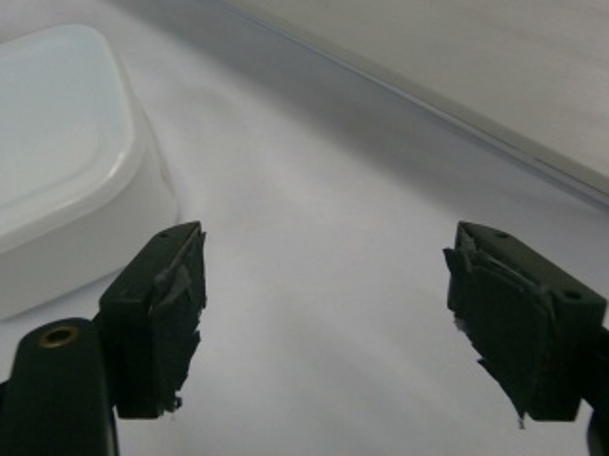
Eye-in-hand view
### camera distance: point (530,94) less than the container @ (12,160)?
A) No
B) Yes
A

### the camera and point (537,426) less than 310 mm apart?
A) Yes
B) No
A

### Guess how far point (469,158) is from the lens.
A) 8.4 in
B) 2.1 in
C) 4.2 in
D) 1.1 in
A

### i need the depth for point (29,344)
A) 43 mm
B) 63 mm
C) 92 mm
B

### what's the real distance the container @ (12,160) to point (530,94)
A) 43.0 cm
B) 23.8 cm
B

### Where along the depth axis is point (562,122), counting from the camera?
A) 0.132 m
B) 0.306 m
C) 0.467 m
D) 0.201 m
D

